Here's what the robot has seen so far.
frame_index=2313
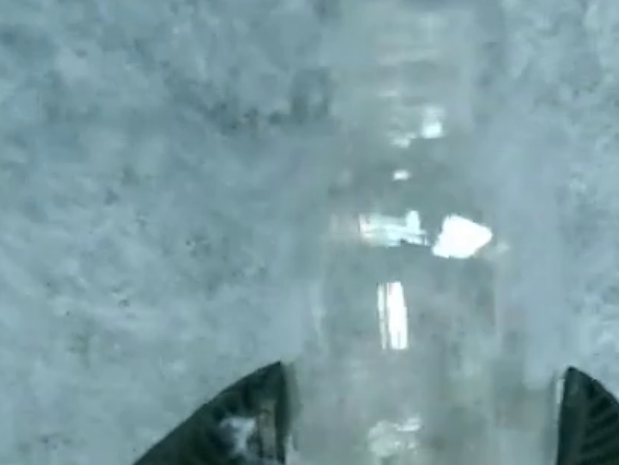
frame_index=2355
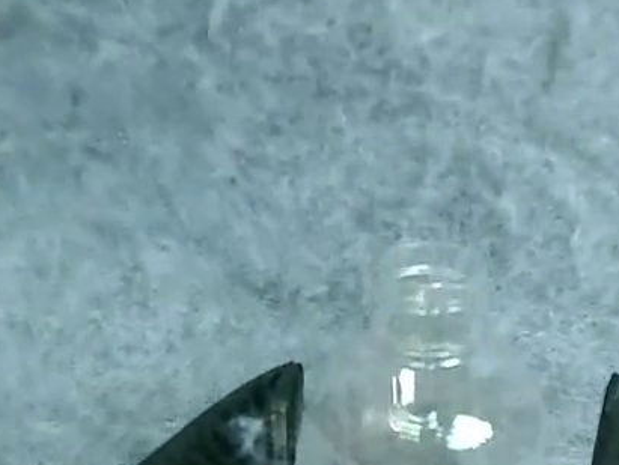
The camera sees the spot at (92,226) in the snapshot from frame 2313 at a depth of 126mm.
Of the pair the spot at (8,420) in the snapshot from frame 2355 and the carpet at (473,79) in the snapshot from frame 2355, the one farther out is the spot at (8,420) in the snapshot from frame 2355.
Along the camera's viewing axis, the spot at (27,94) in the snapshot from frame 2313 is 117mm out.
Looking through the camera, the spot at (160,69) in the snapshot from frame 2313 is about 113mm away.
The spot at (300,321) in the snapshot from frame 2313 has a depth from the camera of 128mm.
